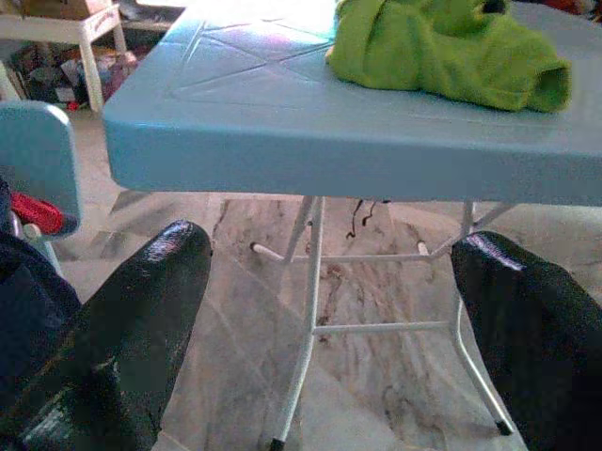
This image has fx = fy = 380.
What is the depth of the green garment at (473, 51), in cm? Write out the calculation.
Physical size ≈ 14.5 cm
Opposite edges: (337, 29), (569, 67)
Size in pixels = sqrt((569 - 337)^2 + (67 - 29)^2) = 235 px
Depth = focal length * physical size / size in pixels = 380 * 14.5 / 235 = 23.4 cm
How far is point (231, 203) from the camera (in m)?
1.366
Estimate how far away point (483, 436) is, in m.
0.815
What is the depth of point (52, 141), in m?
0.463
